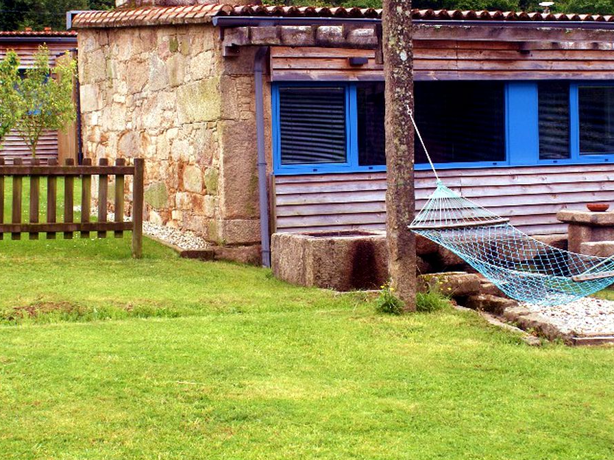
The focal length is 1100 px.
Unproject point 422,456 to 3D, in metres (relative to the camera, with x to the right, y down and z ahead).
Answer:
(0.55, 1.09, 5.31)

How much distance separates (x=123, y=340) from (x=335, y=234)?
5569 millimetres

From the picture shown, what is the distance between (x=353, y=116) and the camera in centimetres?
1405

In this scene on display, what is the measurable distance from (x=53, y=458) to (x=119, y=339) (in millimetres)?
2717

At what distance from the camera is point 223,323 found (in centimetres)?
870

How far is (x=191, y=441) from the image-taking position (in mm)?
5479

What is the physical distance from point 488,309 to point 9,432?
18.2ft

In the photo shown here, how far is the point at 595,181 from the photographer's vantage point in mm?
15692

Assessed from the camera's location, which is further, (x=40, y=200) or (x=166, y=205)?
(x=40, y=200)

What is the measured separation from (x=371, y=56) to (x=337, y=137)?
43.3 inches

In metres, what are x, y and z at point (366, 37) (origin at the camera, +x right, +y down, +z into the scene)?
(0.73, -2.39, 13.59)

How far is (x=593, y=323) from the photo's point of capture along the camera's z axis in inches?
353

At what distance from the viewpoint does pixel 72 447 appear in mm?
5343

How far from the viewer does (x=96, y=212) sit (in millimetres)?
18058

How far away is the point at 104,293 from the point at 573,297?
4.10 m

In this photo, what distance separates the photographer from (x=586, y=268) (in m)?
12.2

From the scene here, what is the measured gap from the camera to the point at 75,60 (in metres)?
24.4

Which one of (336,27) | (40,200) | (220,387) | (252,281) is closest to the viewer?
(220,387)

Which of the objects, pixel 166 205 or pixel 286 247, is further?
pixel 166 205

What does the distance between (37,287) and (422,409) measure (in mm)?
5124

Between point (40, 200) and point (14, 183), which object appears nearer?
point (14, 183)

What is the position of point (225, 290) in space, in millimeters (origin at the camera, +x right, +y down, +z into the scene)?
(-787, 587, 10653)

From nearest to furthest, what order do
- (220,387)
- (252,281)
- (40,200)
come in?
(220,387), (252,281), (40,200)
